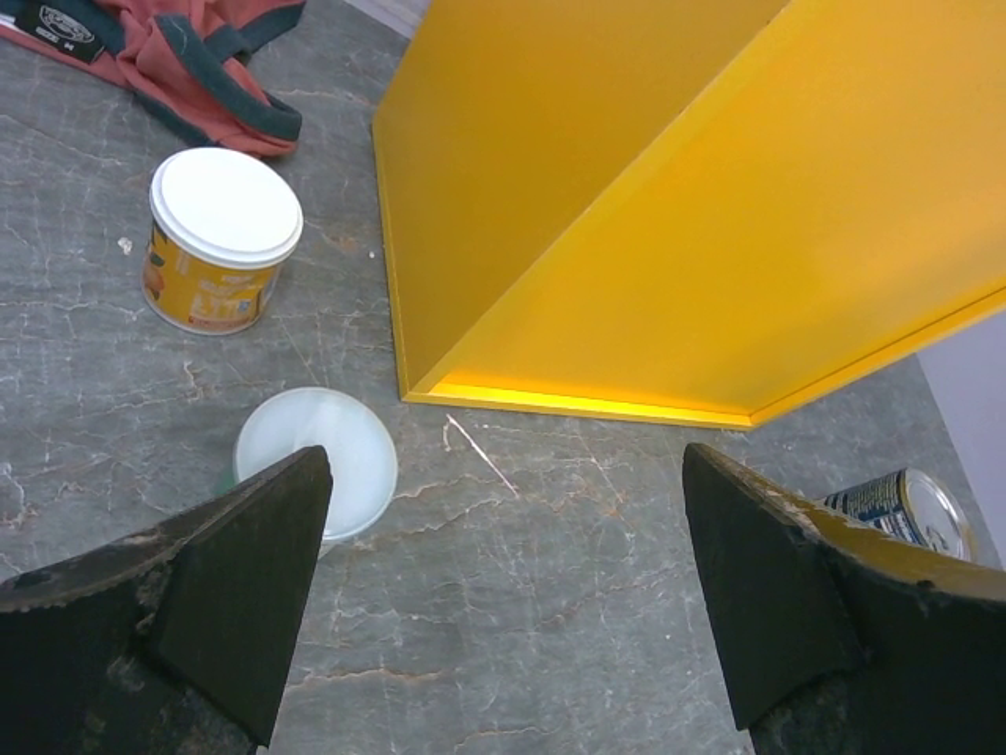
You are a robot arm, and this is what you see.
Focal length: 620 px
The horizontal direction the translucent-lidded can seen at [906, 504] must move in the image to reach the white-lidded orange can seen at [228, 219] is left.
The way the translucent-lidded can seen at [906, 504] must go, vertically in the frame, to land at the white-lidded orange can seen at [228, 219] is up.
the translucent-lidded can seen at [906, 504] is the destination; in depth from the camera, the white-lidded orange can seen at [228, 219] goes farther
